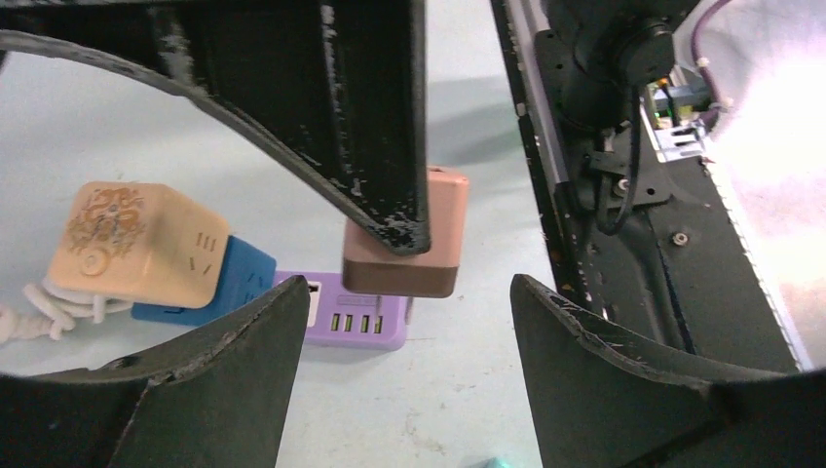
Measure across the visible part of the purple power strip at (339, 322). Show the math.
Actual size ~ 4.2 cm
Edge pixels: (337, 346), (342, 287)
Apparent size = sqrt((342 - 337)**2 + (346 - 287)**2) = 59 px
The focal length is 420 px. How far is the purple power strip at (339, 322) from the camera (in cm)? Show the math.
Depth = focal length * actual size / apparent size = 420 * 4.2 / 59 = 29.9 cm
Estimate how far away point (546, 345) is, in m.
0.107
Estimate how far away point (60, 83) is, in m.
0.493
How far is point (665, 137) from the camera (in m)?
0.351
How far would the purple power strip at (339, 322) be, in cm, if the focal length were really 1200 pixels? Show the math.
Depth = focal length * actual size / apparent size = 1200 * 4.2 / 59 = 85.4 cm
